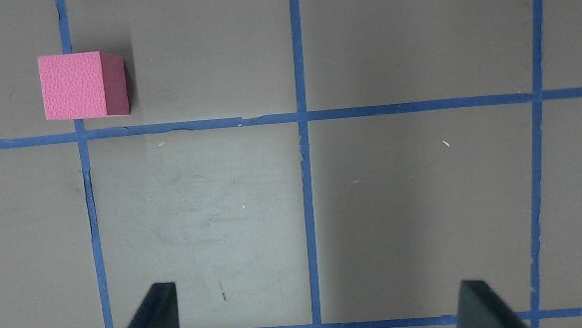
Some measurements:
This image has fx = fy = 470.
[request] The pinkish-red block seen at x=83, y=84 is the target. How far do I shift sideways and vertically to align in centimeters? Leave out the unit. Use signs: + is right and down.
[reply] [-20.7, -6.4]
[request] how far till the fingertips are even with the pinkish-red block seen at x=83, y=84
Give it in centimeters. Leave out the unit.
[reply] 29.5
